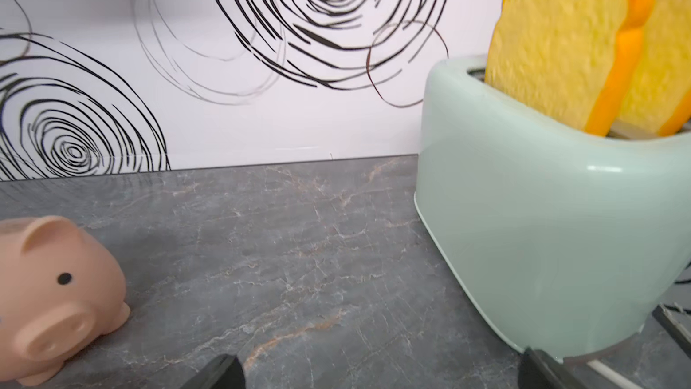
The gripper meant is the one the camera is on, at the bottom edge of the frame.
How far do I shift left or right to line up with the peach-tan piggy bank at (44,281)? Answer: left 23 centimeters
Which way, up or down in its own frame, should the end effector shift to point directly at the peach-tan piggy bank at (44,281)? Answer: down
